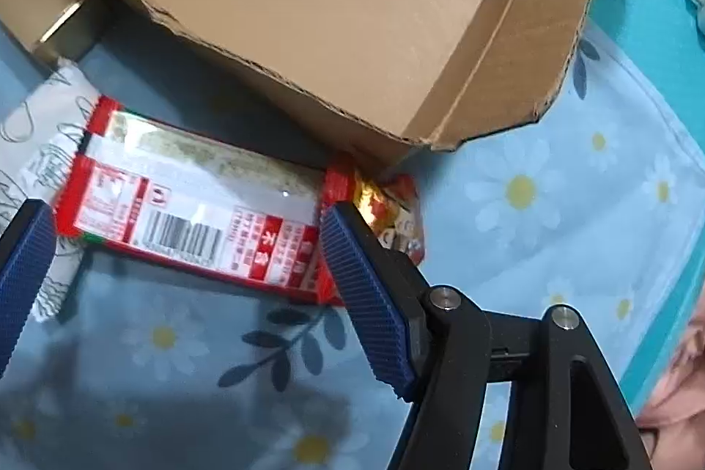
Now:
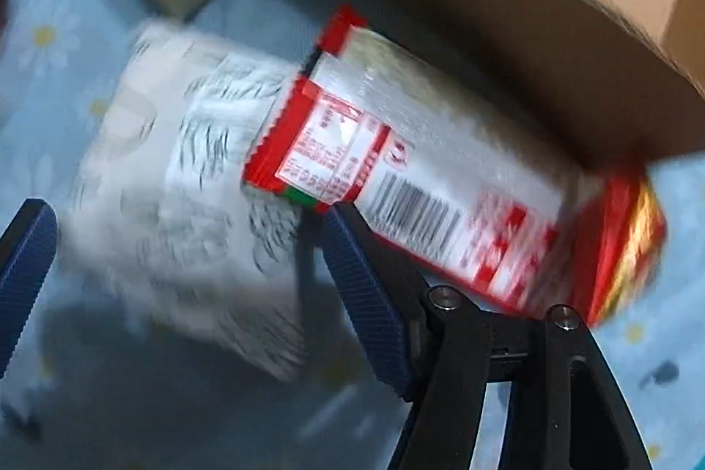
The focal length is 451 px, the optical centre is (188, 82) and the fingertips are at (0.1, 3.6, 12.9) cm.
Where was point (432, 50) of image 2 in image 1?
[225, 96]
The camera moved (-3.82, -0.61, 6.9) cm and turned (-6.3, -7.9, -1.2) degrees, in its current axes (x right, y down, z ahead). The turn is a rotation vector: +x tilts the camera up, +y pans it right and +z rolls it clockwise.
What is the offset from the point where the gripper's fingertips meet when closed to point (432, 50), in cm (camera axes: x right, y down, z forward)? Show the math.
Match in image 1: (225, 96)
Lens distortion: too large to triangulate
Depth by eye: about 14.1 cm
Right of the camera: about 8.5 cm
Down from the camera: about -1.1 cm
Offset = (right, down, depth) - fingertips = (8.5, -1.1, 14.1) - (0.1, 3.6, 12.9) = (8.4, -4.7, 1.2) cm
Would closing now pinch that exact spot? no
